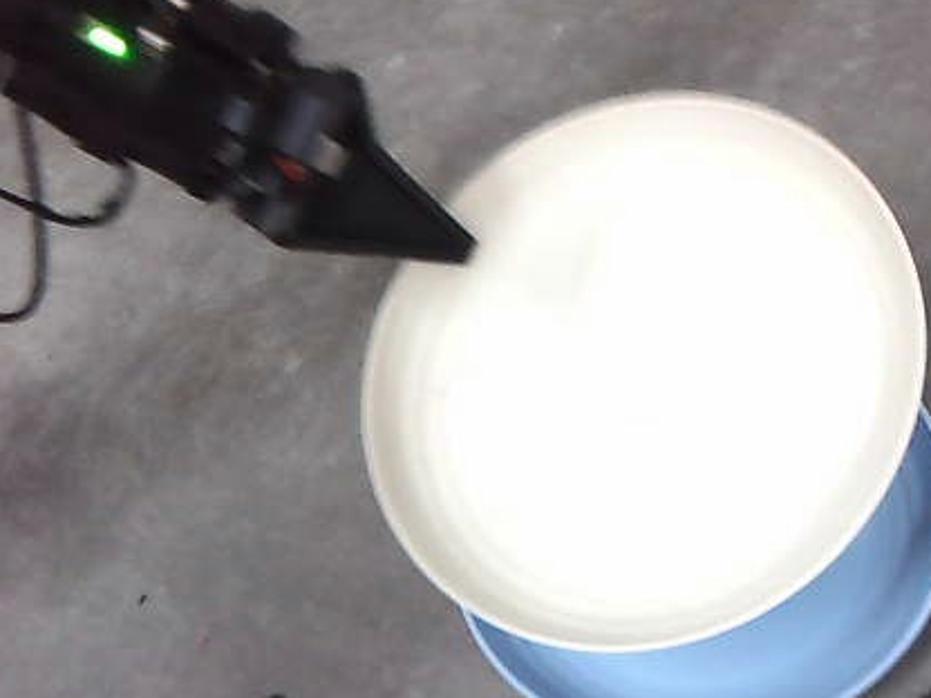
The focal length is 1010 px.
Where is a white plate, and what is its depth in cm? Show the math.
Position in the image: (645, 363)
Endpoints: (474, 611), (820, 138)
Span in pixels = √((820 - 474)² + (611 - 138)²) = 586 px
Physical span ≈ 19.7 cm
Depth = focal length × physical span / span in pixels = 1010 × 19.7 / 586 = 34.0 cm
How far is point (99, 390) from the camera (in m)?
0.532
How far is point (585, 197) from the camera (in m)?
0.373
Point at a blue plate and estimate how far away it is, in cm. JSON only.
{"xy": [768, 676], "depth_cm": 37.5}
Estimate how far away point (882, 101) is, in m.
0.524
